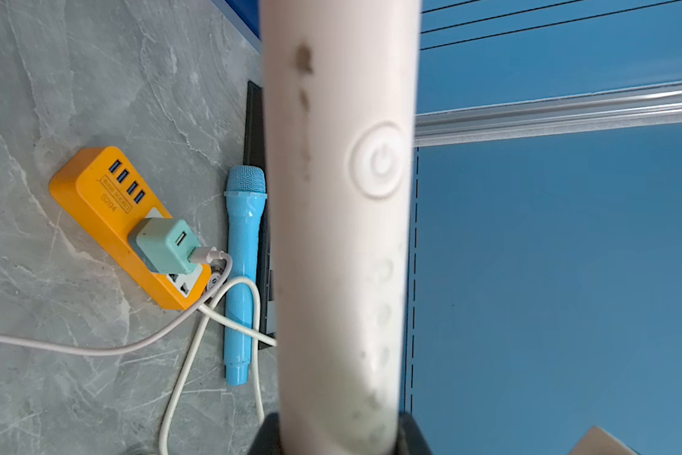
Which would a vertical shutter slit moving right-to-left across the frame expose last, the orange power strip or the round button near x=380, y=151?
=> The orange power strip
To get the orange power strip sharp after focusing on the round button near x=380, y=151, would the focus have to move farther out?
=> Yes
Which of the round button near x=380, y=151 or the teal plug would throw a shadow covering less area if both stood equally far from a single light?
=> The round button
To check whether a tray fits between them, you run a ruler from the round button near x=380, y=151 toward the orange power strip. Which way in the picture does it point, left or right?
=> Left
To get the orange power strip sharp after focusing on the round button near x=380, y=151, would the focus have to move closer in?
=> No
In pixel coordinates with the origin at the top-left and y increasing downward, which has the larger y value: the round button near x=380, y=151 or the teal plug?
=> The teal plug
